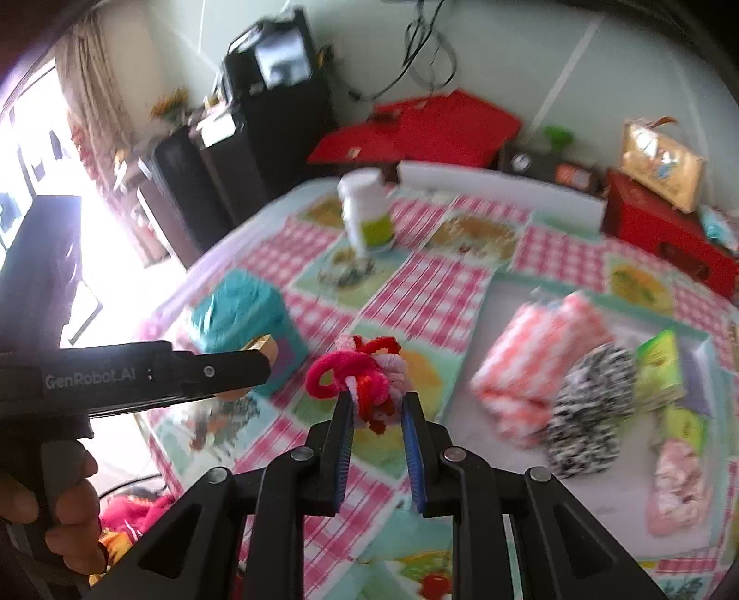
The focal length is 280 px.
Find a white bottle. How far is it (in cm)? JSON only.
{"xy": [365, 205], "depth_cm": 30.3}
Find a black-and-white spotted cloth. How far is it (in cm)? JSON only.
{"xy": [596, 392], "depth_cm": 12.4}
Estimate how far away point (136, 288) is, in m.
1.499
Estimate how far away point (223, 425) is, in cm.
23.0
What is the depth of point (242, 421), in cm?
23.1
